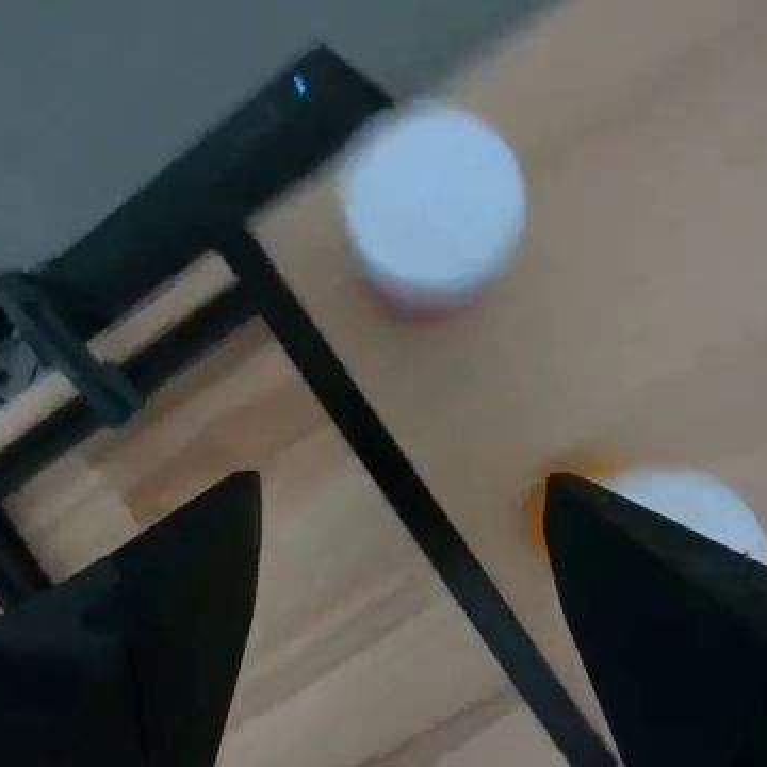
**Not the length, the width: how wide is the white cap seen at (x=433, y=184) in m? Digits only.**
0.038

**How far is the white cap seen at (x=433, y=184) from me, looking through this camera in m? Digits only.**
0.144

